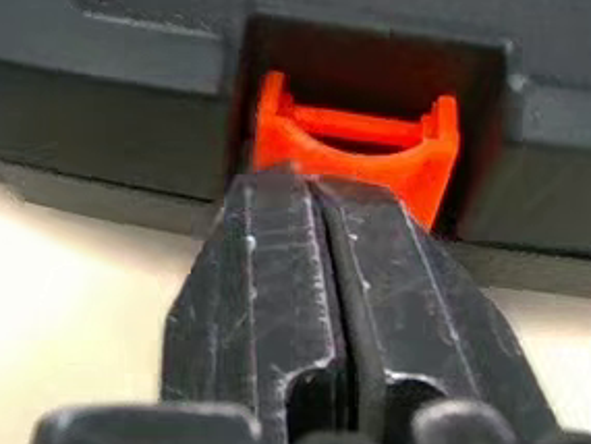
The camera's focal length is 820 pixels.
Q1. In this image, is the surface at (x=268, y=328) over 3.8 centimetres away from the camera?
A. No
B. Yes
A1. B.

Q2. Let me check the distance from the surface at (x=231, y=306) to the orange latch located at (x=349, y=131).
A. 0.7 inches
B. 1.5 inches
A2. B.

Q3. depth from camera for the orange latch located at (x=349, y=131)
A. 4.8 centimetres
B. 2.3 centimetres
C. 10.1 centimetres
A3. C.

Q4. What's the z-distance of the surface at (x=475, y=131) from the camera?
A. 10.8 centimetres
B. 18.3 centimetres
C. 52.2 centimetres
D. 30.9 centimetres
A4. A.

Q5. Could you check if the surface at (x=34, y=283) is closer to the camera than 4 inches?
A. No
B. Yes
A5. A.

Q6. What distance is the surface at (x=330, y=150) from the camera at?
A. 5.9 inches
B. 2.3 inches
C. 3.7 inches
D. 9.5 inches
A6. C.

